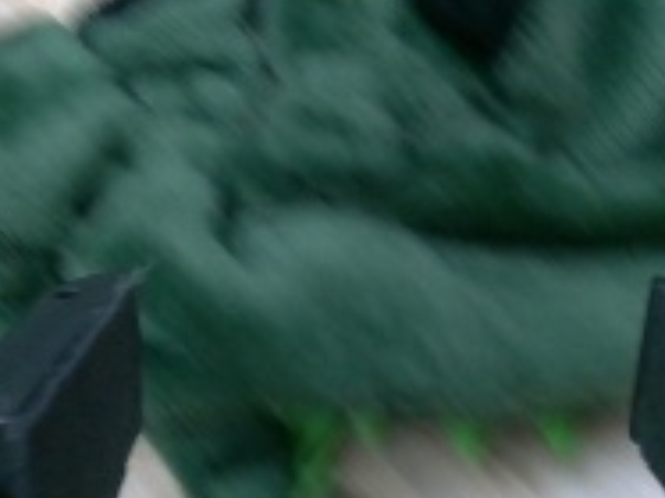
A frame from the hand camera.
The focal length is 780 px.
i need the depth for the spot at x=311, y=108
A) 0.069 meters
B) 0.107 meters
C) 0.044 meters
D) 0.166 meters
D

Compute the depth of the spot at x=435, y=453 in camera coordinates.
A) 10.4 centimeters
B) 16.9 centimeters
B

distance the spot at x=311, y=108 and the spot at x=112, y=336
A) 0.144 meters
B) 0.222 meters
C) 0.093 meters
C

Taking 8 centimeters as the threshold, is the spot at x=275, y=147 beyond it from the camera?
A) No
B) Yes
B

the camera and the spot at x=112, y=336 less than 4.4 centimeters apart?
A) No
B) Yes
A

